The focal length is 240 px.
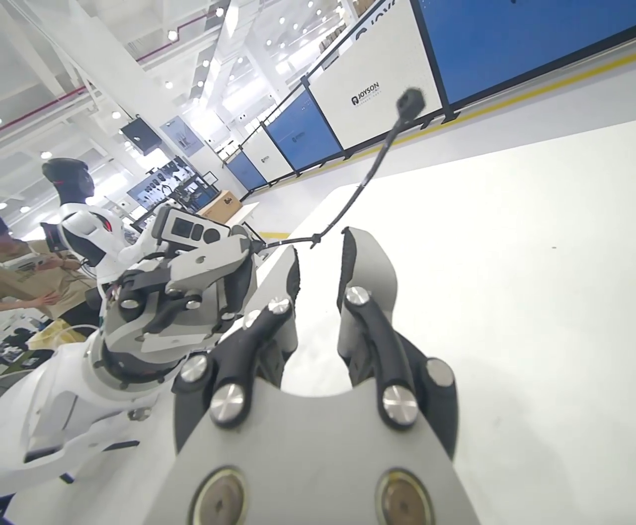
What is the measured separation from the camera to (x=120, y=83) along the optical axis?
3.90 metres

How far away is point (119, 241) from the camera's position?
122.5 centimetres

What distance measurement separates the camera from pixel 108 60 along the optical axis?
3.77 m

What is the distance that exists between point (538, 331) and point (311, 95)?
10.406ft

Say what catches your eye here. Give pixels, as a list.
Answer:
- zip tie [369,173]

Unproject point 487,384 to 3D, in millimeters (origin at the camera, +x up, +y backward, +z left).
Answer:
(-111, -186, -136)

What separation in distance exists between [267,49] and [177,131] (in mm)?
2638

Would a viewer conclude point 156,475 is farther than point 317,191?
No

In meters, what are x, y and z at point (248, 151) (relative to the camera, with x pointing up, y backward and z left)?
(1.849, -4.153, 1.384)

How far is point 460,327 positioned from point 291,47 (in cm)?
652.6

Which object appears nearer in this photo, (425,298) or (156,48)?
(425,298)

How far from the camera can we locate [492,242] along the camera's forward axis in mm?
276

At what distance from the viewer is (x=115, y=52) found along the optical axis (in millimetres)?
3798

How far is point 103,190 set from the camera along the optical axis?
470.2cm

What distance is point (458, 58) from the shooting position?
1.78m

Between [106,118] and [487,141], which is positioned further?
[106,118]

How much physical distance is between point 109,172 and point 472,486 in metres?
6.80

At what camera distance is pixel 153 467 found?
1270 millimetres
